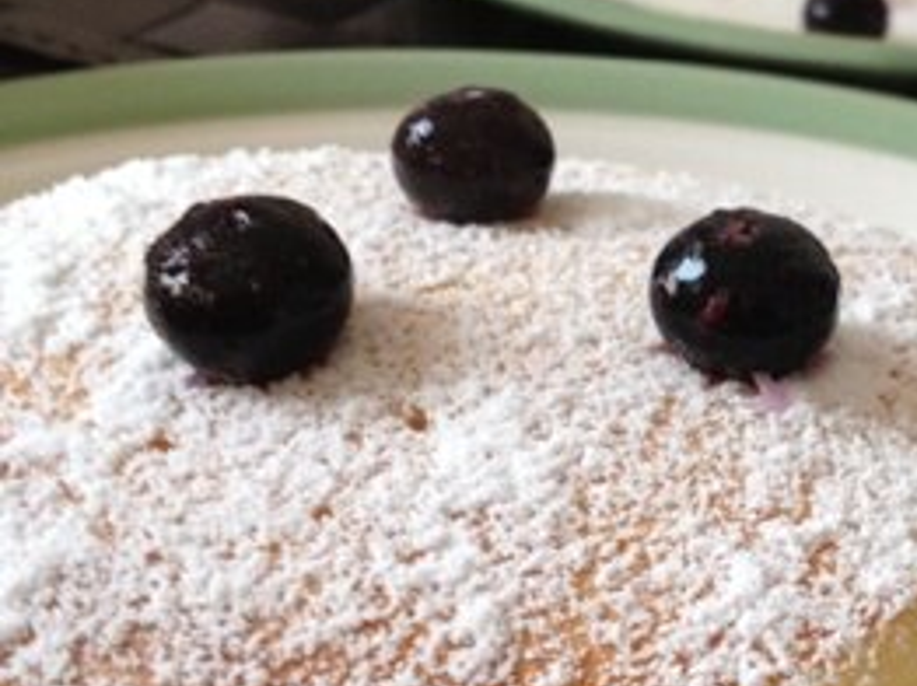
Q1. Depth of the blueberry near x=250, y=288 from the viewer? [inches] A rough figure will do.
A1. approximately 11 inches

